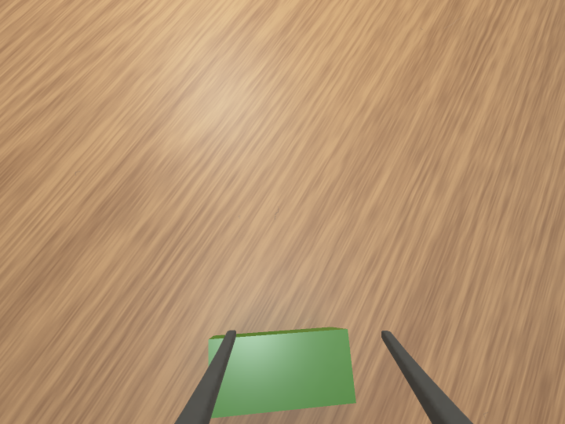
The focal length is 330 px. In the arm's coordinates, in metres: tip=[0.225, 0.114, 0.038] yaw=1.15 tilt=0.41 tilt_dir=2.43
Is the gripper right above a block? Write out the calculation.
Block: at (285, 371)
Spot straight below the gripper: (283, 327)
Error right in the picture ≈ -0.004 m
Error up in the picture ≈ -0.023 m
Picture right, in the arm's axes = (cos(yaw), sin(yaw)) = (cos(1.15), sin(1.15)) = (0.408, 0.913)
Picture up, in the arm's axes = (-sin(yaw), cos(yaw)) = (-0.913, 0.408)
Move = error right · picture right + error up · picture up = -0.004 · (0.408, 0.913) + (-0.023) · (-0.913, 0.408) = (0.019, -0.013) m
Target = tip + move = (0.225, 0.114) + (0.019, -0.013) = (0.244, 0.101) m
Distance to move = √(0.019² + (-0.013)²) = 0.023 m
Lined up (within 0.02 m)? 0.023 ≥ 0.02, so no
